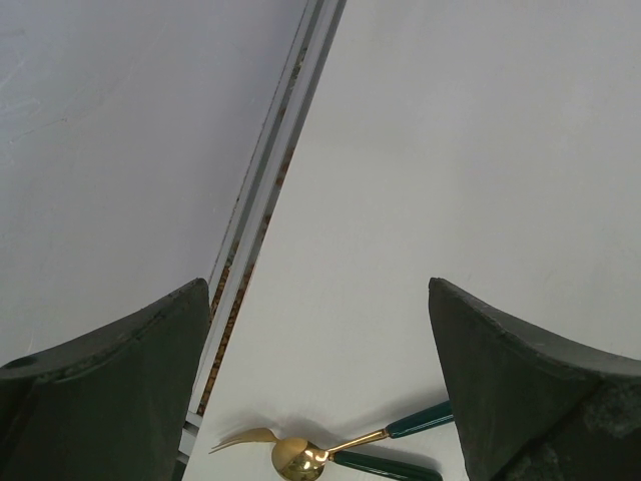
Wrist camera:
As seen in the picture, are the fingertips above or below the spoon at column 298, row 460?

above

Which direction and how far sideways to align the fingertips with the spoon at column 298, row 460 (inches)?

left by 0.7

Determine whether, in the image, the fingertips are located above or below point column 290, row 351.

above

